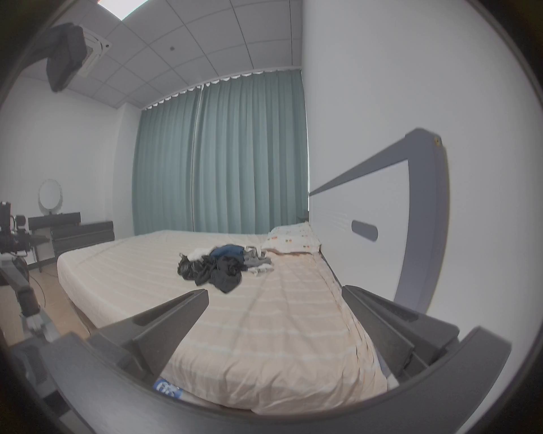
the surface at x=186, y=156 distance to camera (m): 2.04
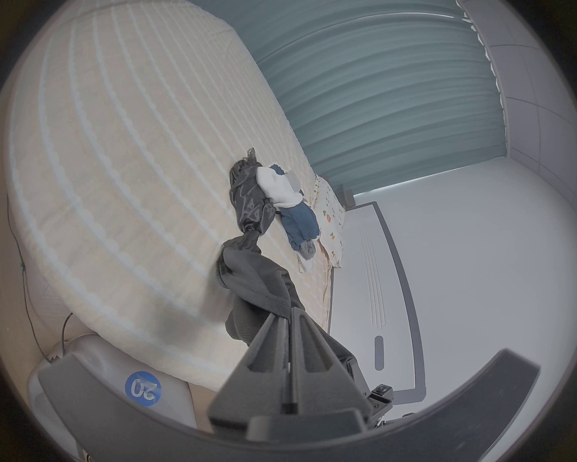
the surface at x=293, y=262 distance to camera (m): 0.60
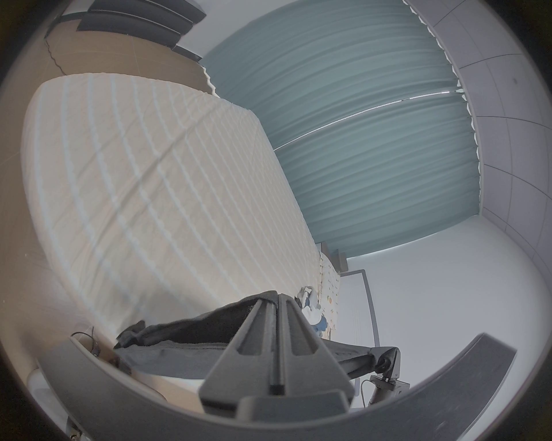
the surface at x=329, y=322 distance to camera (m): 1.15
